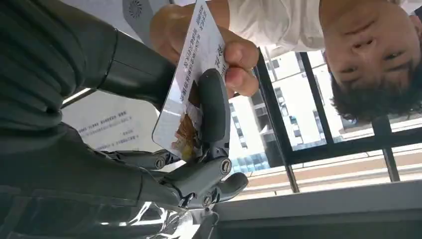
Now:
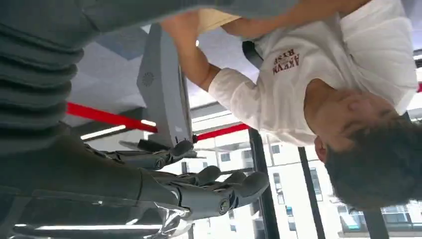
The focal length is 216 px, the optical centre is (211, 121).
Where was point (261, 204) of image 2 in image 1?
[267, 119]
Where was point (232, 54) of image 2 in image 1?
out of view
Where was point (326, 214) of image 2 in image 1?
[328, 116]
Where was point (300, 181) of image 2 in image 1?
[302, 92]
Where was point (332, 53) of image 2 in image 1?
out of view
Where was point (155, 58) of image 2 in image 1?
out of view
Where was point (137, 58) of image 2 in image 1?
out of view
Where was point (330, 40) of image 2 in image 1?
out of view
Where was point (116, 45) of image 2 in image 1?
out of view
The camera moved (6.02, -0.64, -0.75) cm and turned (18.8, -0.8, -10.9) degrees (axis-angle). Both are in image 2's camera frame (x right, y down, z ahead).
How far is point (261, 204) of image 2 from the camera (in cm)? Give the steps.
Same point in image 1: (267, 119)
Lens distortion: small
Corrected for the turn = (267, 119) rotated by (-18.8, 0.8, 10.9) degrees = (266, 204)
Shift in x = 266 - 261 = 5 px, too small to triangulate
Depth ≈ 283.1 cm
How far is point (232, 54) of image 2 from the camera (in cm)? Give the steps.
Same point in image 1: out of view, so can't triangulate
Depth ≈ 211.7 cm
